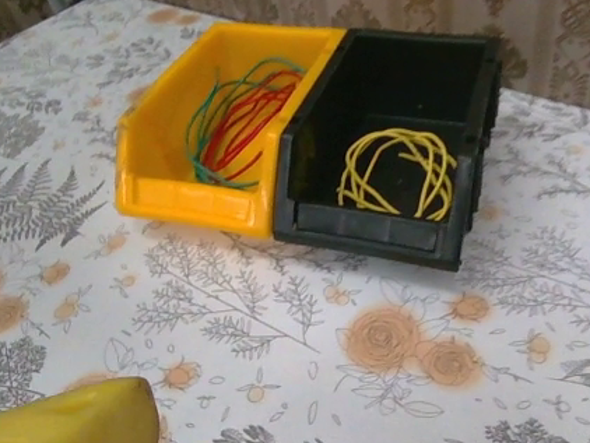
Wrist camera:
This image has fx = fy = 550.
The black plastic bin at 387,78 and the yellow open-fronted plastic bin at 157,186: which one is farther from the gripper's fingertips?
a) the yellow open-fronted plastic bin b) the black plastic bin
b
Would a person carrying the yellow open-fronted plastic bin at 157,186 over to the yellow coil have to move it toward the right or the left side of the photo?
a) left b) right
b
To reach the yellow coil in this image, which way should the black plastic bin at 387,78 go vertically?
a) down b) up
a
